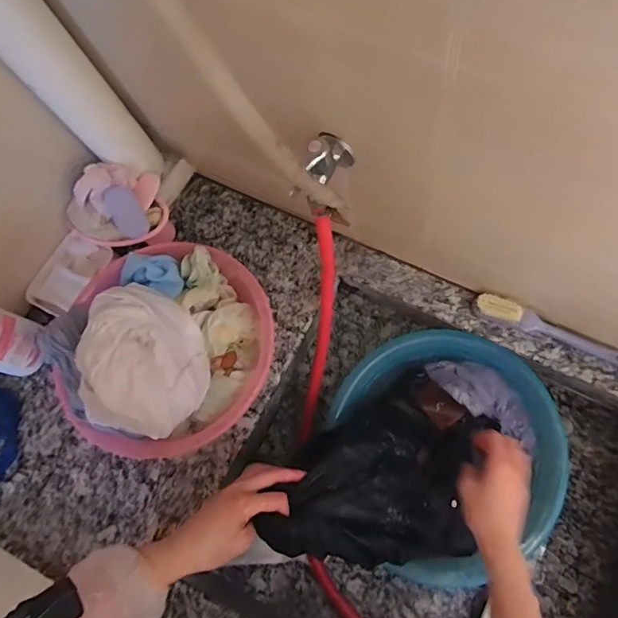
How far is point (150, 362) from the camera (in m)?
0.515
